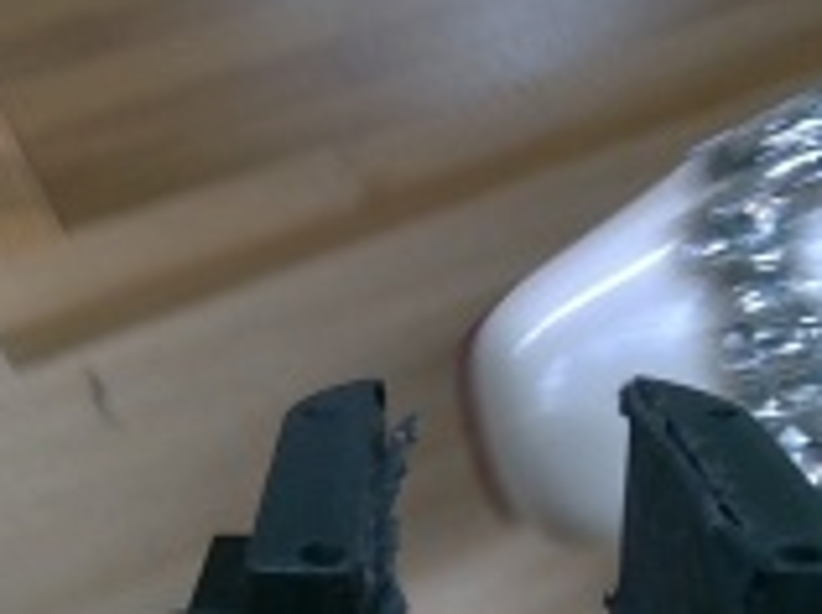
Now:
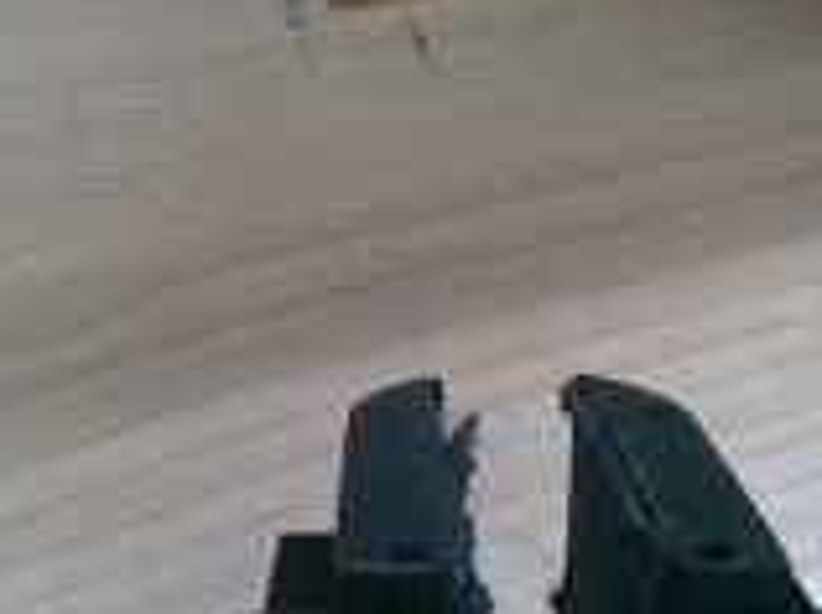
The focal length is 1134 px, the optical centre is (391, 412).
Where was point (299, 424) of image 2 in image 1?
out of view
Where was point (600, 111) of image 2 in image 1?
hidden
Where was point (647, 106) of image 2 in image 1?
hidden
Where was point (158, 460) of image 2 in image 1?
out of view
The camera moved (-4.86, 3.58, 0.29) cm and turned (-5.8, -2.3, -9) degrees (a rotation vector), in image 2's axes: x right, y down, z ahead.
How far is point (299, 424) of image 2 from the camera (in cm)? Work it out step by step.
Match in image 1: out of view, so can't triangulate
Depth ≈ 16.3 cm
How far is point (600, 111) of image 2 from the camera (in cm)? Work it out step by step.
Match in image 1: hidden, so can't triangulate
Depth ≈ 20.1 cm
